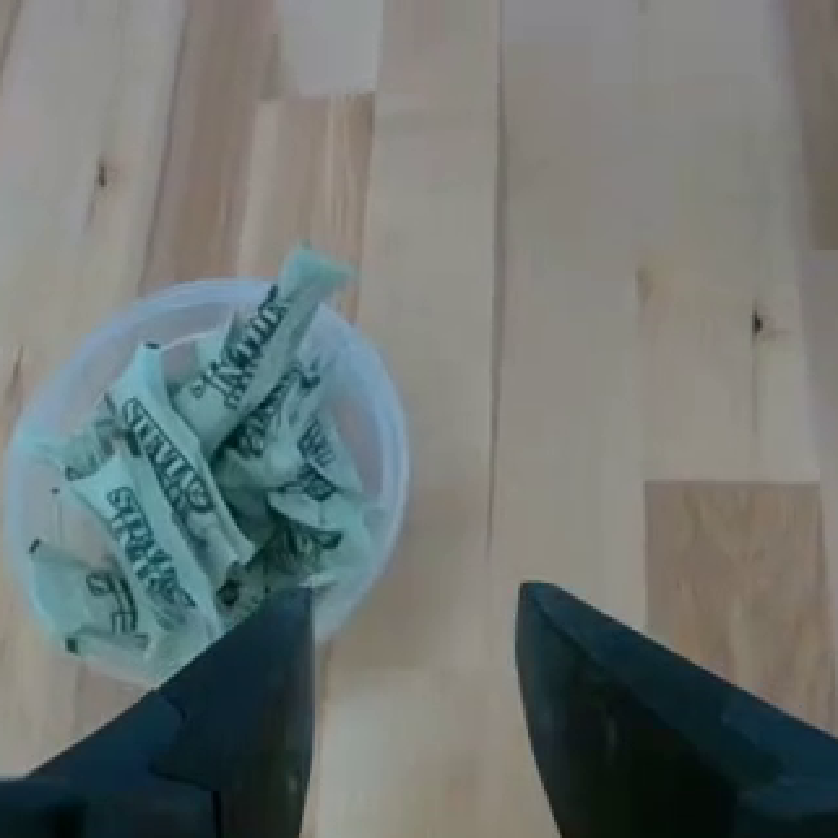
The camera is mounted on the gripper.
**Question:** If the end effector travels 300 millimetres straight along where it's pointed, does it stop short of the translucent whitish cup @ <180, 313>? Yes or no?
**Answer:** No

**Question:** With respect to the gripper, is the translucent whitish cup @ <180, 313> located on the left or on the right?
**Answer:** Hmm, left.

